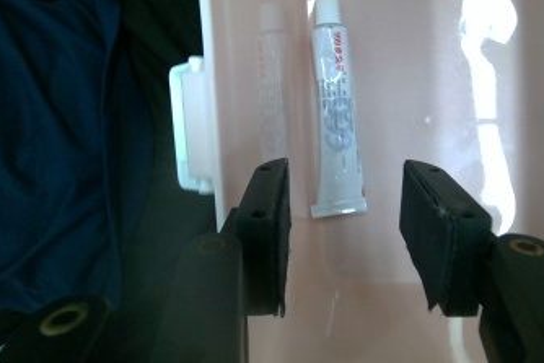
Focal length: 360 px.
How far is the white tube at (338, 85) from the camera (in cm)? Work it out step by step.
Actual size: about 12.0 cm
Endpoints: (338, 13), (338, 214)
Size in the image = 214 - 13 = 201 px
Distance from the camera = focal length * actual size / size in the image = 360 * 12.0 / 201 = 21.5 cm
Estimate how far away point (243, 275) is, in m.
0.06
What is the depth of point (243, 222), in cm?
7.2
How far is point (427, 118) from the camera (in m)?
0.21
